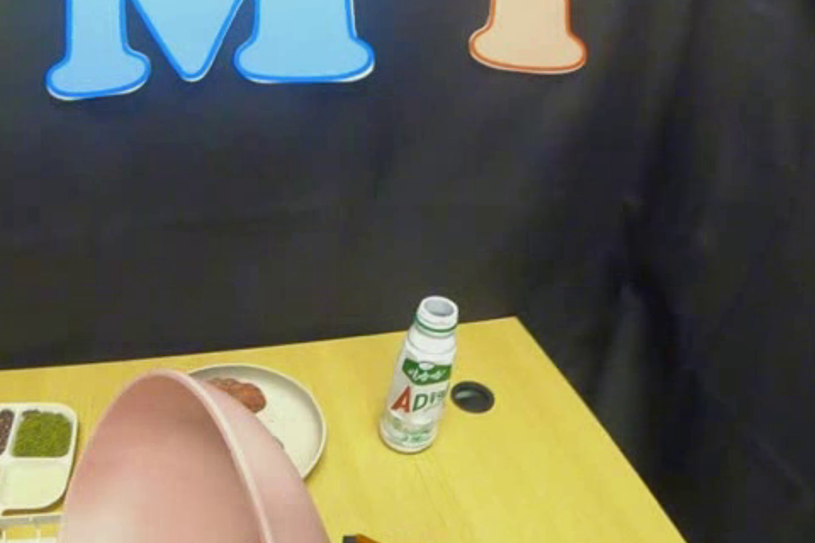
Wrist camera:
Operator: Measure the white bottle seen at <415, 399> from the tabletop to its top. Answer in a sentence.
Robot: It's 200 millimetres tall.
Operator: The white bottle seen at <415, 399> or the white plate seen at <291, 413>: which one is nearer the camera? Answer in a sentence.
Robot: The nearer one is the white bottle.
